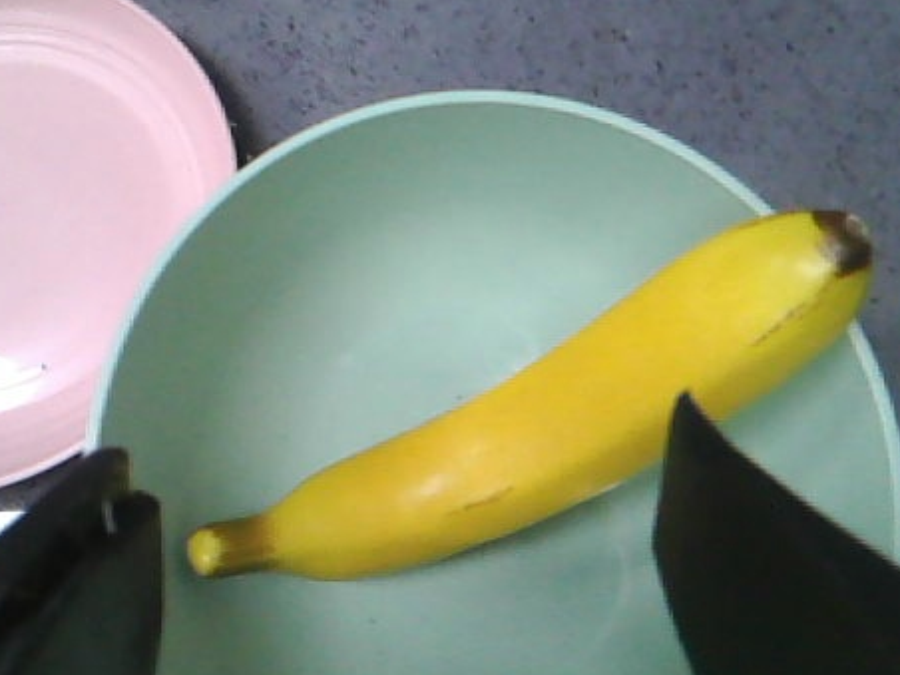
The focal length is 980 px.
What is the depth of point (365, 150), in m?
0.277
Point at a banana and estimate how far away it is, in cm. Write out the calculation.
Pixel: (590, 409)
Edges: (291, 573), (869, 245)
Size in the image = sqrt((869 - 291)^2 + (573 - 245)^2) = 665 px
True size: about 18.0 cm
Distance = focal length * true size / size in the image = 980 * 18.0 / 665 = 26.5 cm
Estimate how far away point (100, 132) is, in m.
0.375
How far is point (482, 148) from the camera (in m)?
0.283
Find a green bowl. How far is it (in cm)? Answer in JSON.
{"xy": [389, 269], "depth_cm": 31.9}
